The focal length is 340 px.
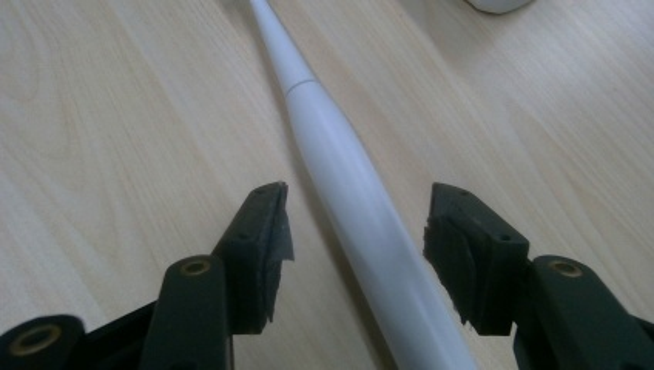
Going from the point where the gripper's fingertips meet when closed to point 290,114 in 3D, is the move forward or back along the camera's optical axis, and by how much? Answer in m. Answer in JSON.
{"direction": "forward", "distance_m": 0.033}

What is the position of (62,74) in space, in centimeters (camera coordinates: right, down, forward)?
(-11.3, -4.7, 14.3)

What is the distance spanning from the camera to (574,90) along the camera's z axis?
18.6 cm

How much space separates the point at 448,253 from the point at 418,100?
101 millimetres

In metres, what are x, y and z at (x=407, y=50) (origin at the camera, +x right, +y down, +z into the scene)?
(0.043, -0.071, 0.176)

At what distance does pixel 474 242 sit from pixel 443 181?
8.5cm

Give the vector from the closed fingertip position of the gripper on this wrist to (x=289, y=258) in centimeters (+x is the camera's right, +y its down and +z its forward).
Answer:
(-2.3, 2.2, 1.8)

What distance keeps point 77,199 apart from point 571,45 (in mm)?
265

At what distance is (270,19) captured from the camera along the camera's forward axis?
6.25 inches

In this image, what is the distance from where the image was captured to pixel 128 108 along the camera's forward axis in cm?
14.3

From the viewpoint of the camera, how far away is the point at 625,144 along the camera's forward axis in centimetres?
18.1

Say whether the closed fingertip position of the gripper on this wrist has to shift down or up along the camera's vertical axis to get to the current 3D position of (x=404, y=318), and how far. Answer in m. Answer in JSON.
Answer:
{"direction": "down", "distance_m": 0.033}

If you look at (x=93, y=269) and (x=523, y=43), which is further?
(x=523, y=43)

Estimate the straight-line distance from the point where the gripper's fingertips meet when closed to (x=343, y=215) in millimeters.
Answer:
17

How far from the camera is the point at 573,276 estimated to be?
0.206 feet

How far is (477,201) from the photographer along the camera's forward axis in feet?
0.284

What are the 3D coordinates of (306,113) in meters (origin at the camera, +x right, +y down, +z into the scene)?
(-0.008, -0.030, 0.139)

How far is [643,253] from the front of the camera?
0.163 metres

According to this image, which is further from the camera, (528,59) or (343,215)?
(528,59)

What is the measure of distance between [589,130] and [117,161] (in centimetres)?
23.2

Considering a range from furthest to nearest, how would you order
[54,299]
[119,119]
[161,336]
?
[119,119]
[54,299]
[161,336]

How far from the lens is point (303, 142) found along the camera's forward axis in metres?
0.139

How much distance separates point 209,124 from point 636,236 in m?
0.213

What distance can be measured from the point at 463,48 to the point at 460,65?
0.012 m

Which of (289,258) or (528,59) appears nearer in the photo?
(289,258)

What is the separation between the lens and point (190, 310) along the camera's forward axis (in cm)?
5.5

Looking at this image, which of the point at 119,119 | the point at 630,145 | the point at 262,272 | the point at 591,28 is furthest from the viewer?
the point at 591,28
